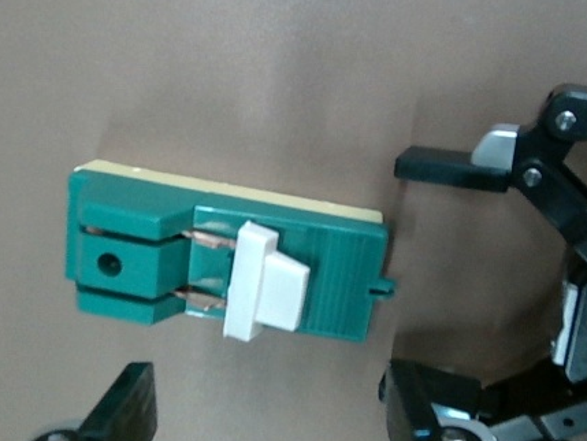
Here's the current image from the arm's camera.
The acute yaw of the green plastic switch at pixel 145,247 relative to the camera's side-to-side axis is 9°.
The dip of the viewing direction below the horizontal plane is 71°.
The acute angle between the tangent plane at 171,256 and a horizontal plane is 65°.
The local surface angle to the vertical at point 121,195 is 6°.
